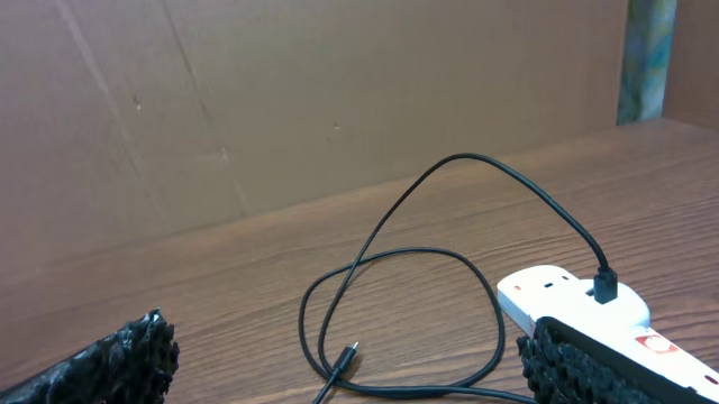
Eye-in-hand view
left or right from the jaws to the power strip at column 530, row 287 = right
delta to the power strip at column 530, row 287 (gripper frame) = right: 5.8 inches / down: 4.9 inches / forward: 7.0 inches
